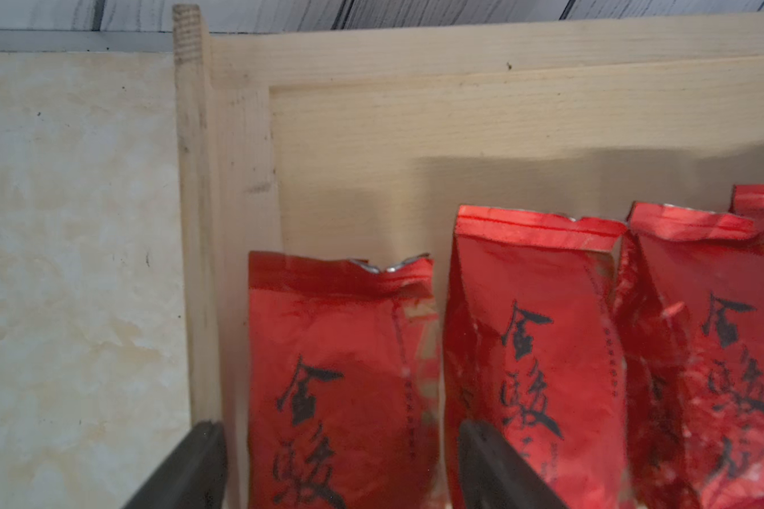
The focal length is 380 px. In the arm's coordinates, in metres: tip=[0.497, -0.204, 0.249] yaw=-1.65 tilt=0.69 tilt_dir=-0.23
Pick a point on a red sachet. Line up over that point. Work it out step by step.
Red sachet: pixel (343, 319)
Going straight down, the gripper lands at: (332, 432)
Offset right in the picture ≈ 0.002 m
Offset up in the picture ≈ 0.025 m
Picture right, in the arm's axes = (cos(yaw), sin(yaw)) = (cos(-1.65), sin(-1.65)) = (-0.079, -0.997)
Picture up, in the arm's axes = (-sin(yaw), cos(yaw)) = (0.997, -0.079)
Move = offset right × picture right + offset up × picture up = 0.002 × (-0.079, -0.997) + 0.025 × (0.997, -0.079) = (0.025, -0.004) m
Target = tip + move = (0.497, -0.204) + (0.025, -0.004) = (0.522, -0.208) m
Distance to move = √(0.025² + (-0.004)²) = 0.025 m
Lined up before the move (within 0.02 m)? 0.025 ≥ 0.02, so no
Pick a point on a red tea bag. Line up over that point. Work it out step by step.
Red tea bag: pixel (742, 433)
Going straight down, the gripper lands at: (332, 432)
Offset right in the picture ≈ 0.115 m
Offset up in the picture ≈ -0.004 m
Picture right, in the arm's axes = (cos(yaw), sin(yaw)) = (cos(-1.65), sin(-1.65)) = (-0.079, -0.997)
Picture up, in the arm's axes = (-sin(yaw), cos(yaw)) = (0.997, -0.079)
Move = offset right × picture right + offset up × picture up = 0.115 × (-0.079, -0.997) + (-0.004) × (0.997, -0.079) = (-0.013, -0.114) m
Target = tip + move = (0.497, -0.204) + (-0.013, -0.114) = (0.484, -0.318) m
Distance to move = √((-0.013)² + (-0.114)²) = 0.115 m
Lined up before the move (within 0.02 m)? 0.115 ≥ 0.02, so no
